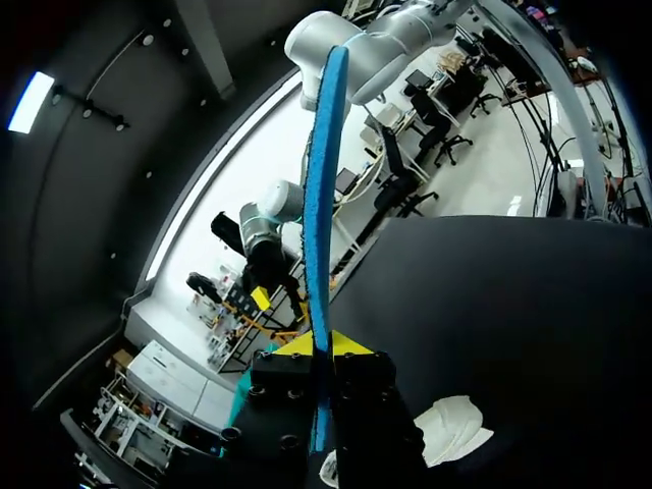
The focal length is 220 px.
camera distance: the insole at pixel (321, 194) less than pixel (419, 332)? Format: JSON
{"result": true}
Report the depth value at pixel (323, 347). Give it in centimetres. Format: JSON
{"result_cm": 9.6}
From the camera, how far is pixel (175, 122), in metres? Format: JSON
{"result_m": 2.102}
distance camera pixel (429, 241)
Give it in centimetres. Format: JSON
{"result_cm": 59.1}
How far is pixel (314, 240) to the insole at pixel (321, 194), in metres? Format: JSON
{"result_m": 0.017}
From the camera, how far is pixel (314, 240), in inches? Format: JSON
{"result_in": 3.0}
